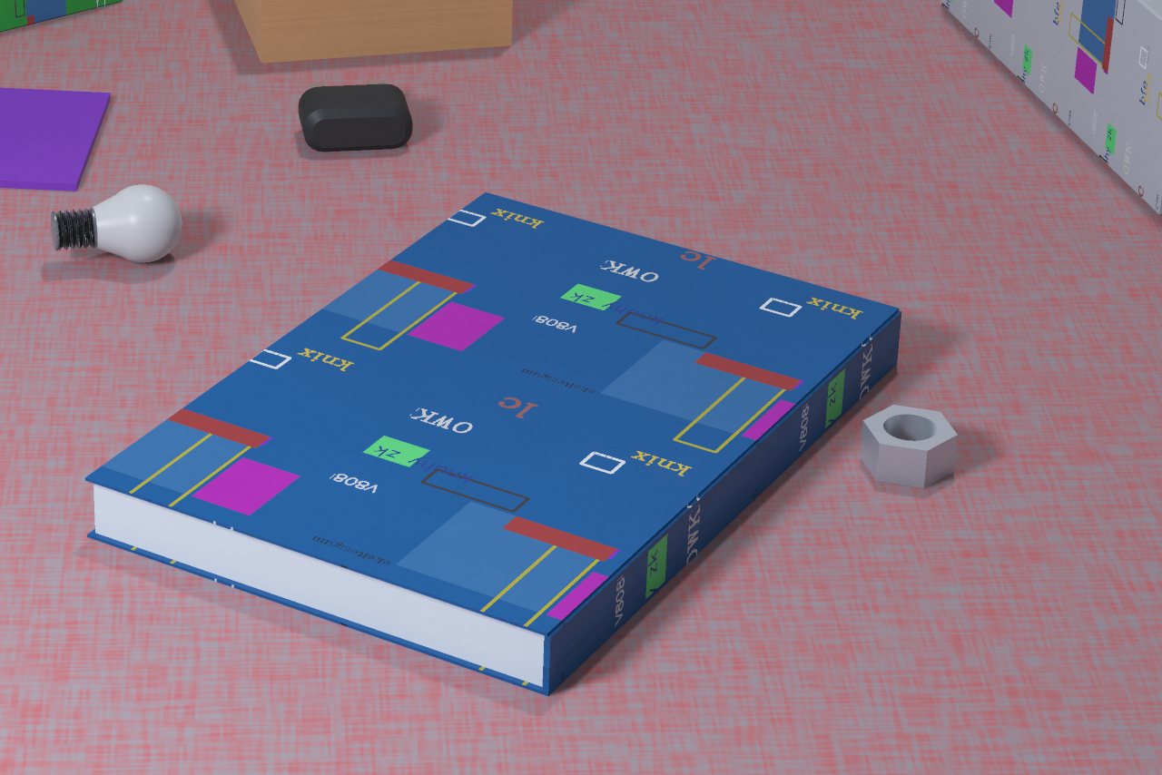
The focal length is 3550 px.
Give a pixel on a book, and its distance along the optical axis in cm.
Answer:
[499, 437], 107.0 cm

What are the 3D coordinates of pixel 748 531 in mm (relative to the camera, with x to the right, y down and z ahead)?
(50, 43, 1067)

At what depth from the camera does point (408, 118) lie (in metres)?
1.29

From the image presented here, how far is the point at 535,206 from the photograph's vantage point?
3.967 feet

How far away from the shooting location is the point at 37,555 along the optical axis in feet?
3.41

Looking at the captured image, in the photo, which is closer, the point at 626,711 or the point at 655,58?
the point at 626,711

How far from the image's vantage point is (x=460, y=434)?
1.07 metres

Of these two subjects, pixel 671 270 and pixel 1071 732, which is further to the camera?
pixel 671 270

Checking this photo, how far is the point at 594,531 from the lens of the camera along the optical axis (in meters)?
1.02

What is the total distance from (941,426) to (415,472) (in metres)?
0.17

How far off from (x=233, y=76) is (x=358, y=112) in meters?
0.08

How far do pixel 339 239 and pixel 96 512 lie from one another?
0.21m

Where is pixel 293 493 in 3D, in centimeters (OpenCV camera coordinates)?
(-8.4, 3.1, 103.7)

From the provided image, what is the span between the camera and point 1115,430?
1129 mm

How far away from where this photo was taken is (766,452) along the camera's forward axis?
1.08 m

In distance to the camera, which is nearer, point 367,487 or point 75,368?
point 367,487

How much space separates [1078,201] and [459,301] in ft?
0.84

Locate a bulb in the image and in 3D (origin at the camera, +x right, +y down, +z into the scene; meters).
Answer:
(123, 225), at (-0.154, -0.054, 1.191)

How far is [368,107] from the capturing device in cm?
128.3
